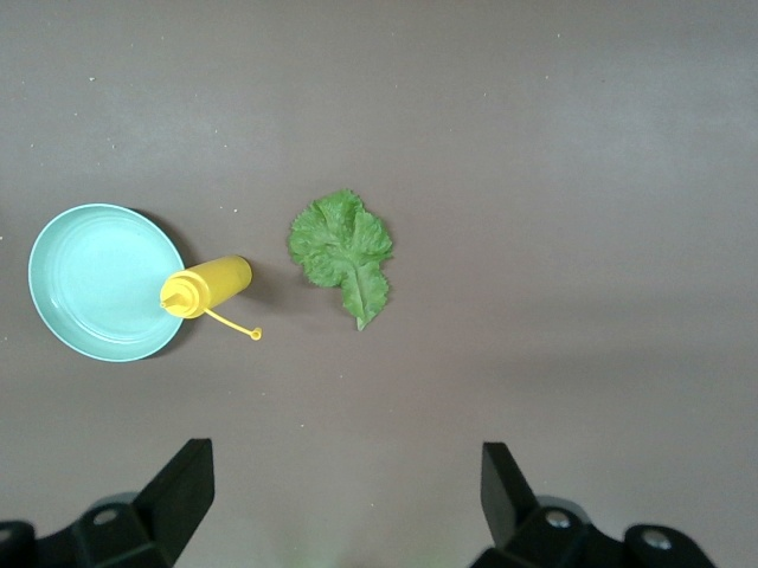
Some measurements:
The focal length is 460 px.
Which would a vertical shutter slit moving right-to-left across the frame expose last, the green lettuce leaf or the yellow squeeze bottle near (209, 284)?
the yellow squeeze bottle
If this photo were mirrored left-to-right, would the yellow squeeze bottle near (209, 284) then appear to the right of the green lettuce leaf?
yes
